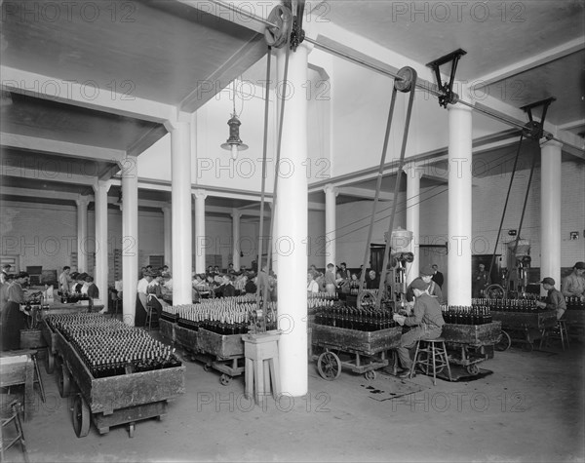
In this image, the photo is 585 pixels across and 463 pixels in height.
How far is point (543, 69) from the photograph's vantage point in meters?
8.02

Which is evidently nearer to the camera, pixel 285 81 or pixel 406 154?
pixel 285 81

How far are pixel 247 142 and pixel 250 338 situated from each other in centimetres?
1140

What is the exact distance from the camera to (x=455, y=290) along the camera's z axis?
8.17 meters

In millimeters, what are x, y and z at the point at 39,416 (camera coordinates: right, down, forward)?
(-2987, 2187, 5039)

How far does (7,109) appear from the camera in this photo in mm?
8867

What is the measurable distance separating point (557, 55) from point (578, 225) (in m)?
7.44

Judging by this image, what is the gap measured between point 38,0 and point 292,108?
3636 millimetres

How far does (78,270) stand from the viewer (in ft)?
55.8

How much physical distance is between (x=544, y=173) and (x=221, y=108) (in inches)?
415

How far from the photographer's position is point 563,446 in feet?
13.6

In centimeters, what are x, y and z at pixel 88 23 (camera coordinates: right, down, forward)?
(-294, -299, 615)

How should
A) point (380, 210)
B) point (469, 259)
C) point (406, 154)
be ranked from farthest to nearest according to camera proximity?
point (380, 210)
point (406, 154)
point (469, 259)

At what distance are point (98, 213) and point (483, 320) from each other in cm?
1204

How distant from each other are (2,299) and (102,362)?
158 inches

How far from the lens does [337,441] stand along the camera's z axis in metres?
4.30

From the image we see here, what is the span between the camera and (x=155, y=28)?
6.32 m

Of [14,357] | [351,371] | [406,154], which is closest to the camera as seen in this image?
[14,357]

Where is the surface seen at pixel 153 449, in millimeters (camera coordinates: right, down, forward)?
(-1341, 2109, 4121)

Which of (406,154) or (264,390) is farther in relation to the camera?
(406,154)

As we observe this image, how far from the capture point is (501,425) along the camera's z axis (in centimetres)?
466

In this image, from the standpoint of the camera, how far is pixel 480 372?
263 inches
